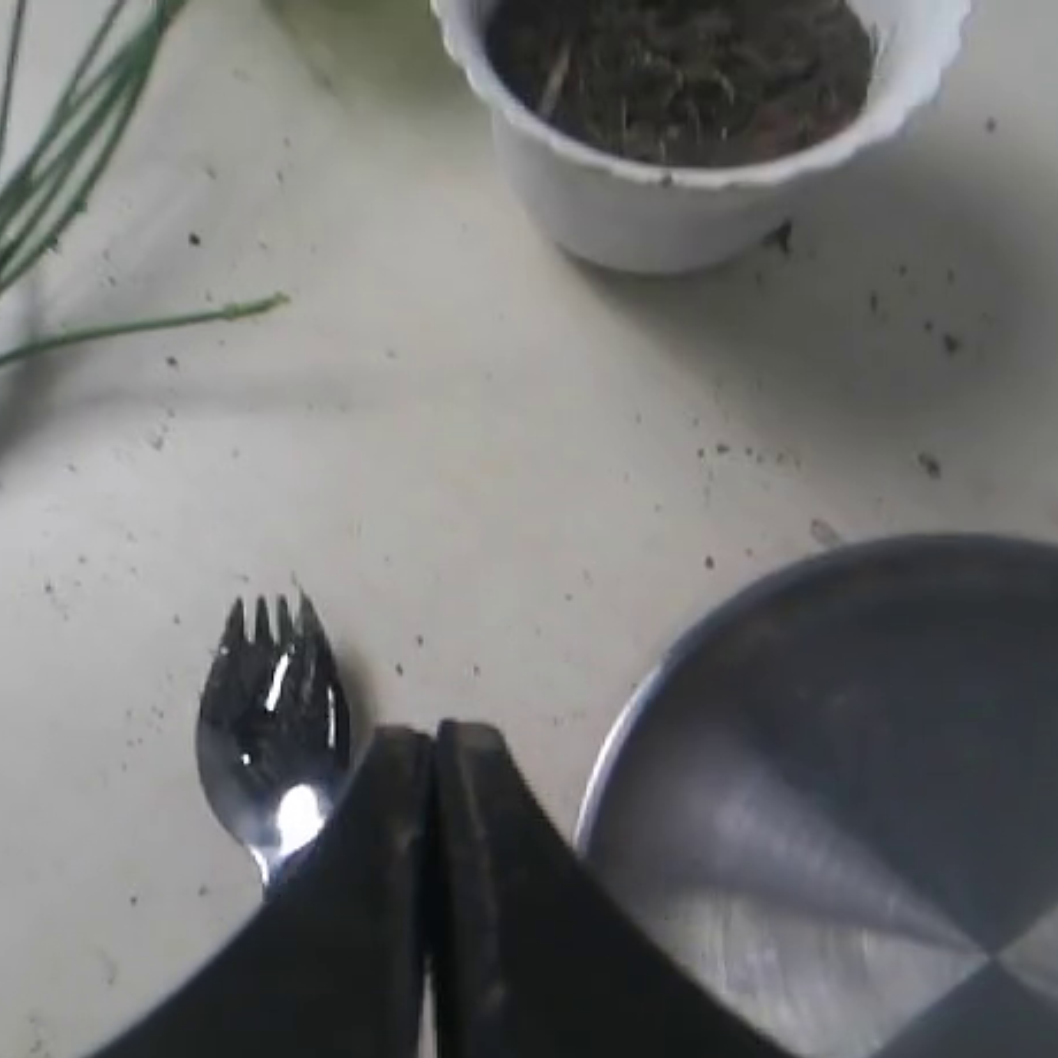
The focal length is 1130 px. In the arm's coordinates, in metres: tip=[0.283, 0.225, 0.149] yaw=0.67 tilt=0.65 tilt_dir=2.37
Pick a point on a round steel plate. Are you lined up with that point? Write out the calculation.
Round steel plate: pixel (907, 806)
Where the gripper would land, going straight down: (489, 828)
Error right in the picture ≈ 0.100 m
Error up in the picture ≈ 0.007 m
Picture right, in the arm's axes = (cos(yaw), sin(yaw)) = (cos(0.67), sin(0.67)) = (0.784, 0.621)
Picture up, in the arm's axes = (-sin(yaw), cos(yaw)) = (-0.621, 0.784)
Move = error right × picture right + error up × picture up = 0.100 × (0.784, 0.621) + 0.007 × (-0.621, 0.784) = (0.074, 0.068) m
Goal = tip + move = (0.283, 0.225) + (0.074, 0.068) = (0.357, 0.293) m
Length of the move = √(0.074² + 0.068²) = 0.100 m
Lined up (within 0.02 m)? 0.100 ≥ 0.02, so no
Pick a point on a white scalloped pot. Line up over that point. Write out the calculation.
White scalloped pot: pixel (702, 182)
Where the gripper would land, going straight down: (489, 828)
Error right in the picture ≈ 0.049 m
Error up in the picture ≈ 0.136 m
Picture right, in the arm's axes = (cos(yaw), sin(yaw)) = (cos(0.67), sin(0.67)) = (0.784, 0.621)
Picture up, in the arm's axes = (-sin(yaw), cos(yaw)) = (-0.621, 0.784)
Move = error right × picture right + error up × picture up = 0.049 × (0.784, 0.621) + 0.136 × (-0.621, 0.784) = (-0.046, 0.137) m
Goal = tip + move = (0.283, 0.225) + (-0.046, 0.137) = (0.237, 0.362) m
Length of the move = √((-0.046)² + 0.137²) = 0.145 m
Lined up to begin with (within 0.02 m)? 0.145 ≥ 0.02, so no
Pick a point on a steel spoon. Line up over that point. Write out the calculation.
Steel spoon: pixel (277, 739)
Where the gripper would land, going straight down: (489, 828)
Error right in the picture ≈ -0.051 m
Error up in the picture ≈ 0.020 m
Picture right, in the arm's axes = (cos(yaw), sin(yaw)) = (cos(0.67), sin(0.67)) = (0.784, 0.621)
Picture up, in the arm's axes = (-sin(yaw), cos(yaw)) = (-0.621, 0.784)
Move = error right × picture right + error up × picture up = -0.051 × (0.784, 0.621) + 0.020 × (-0.621, 0.784) = (-0.052, -0.016) m
Goal = tip + move = (0.283, 0.225) + (-0.052, -0.016) = (0.231, 0.209) m
Length of the move = √((-0.052)² + (-0.016)²) = 0.054 m
Lined up to begin with (within 0.02 m)? 0.054 ≥ 0.02, so no
